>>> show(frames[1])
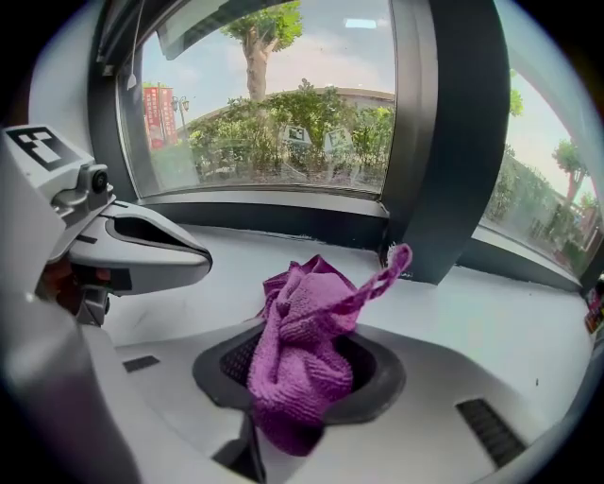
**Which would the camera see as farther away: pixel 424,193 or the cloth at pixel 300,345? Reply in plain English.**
The more distant is pixel 424,193.

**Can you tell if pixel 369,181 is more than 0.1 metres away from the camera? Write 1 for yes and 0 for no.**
1

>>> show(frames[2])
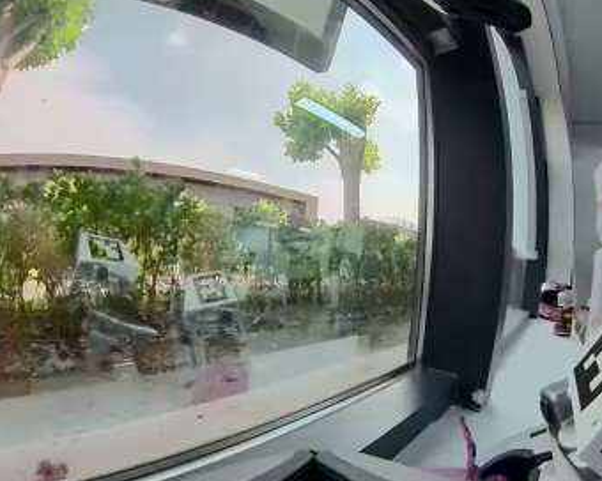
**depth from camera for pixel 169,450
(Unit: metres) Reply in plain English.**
That's 0.157 metres.

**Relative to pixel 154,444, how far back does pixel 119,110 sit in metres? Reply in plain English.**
0.029 metres.

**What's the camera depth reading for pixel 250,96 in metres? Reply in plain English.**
It's roughly 0.255 metres from the lens.

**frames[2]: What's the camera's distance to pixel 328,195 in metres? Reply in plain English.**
I'd say 0.308 metres.

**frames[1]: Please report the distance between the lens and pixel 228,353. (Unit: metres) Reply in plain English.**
I'd say 0.056 metres.

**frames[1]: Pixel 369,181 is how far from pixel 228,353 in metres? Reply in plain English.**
My estimate is 0.258 metres.

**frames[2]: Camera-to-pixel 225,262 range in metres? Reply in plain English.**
Maybe 0.225 metres.

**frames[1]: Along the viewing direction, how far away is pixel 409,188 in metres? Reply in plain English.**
Roughly 0.143 metres.

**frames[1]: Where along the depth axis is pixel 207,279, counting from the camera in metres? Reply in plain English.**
The depth is 0.166 metres.

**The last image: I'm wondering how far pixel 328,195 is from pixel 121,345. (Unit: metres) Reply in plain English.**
Around 0.249 metres.

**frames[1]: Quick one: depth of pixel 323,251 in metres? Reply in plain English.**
Close to 0.199 metres.

